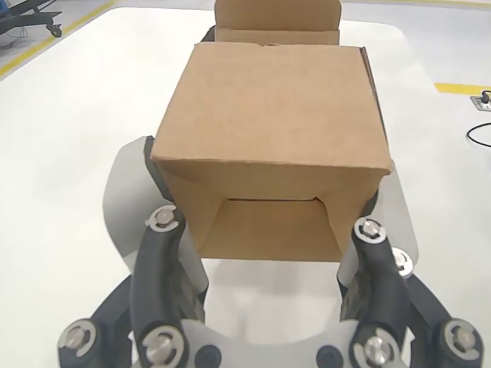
(1) Planning a pinch grasp on the carton: how wide is it? Reply in plain English.
Solution: The carton has a width of 7.8 cm.
(2) Let me know the depth of the carton. Reply in plain English.
Solution: The carton sits 10.5 cm from the camera.
